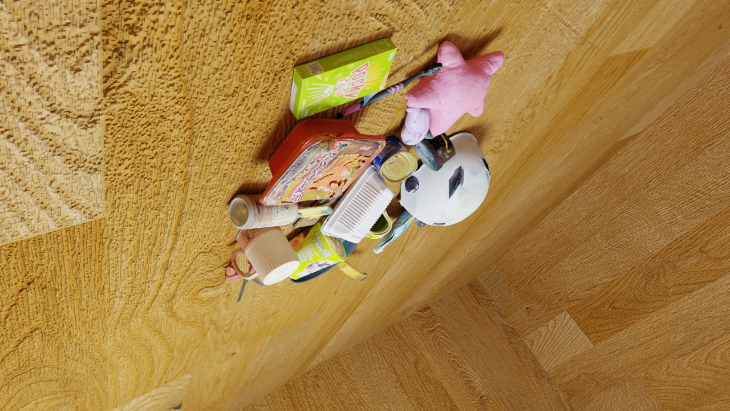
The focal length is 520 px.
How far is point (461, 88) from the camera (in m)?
0.87
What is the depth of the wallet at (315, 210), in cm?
105.1
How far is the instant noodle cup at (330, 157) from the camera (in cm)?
83.8
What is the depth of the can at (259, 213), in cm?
90.6
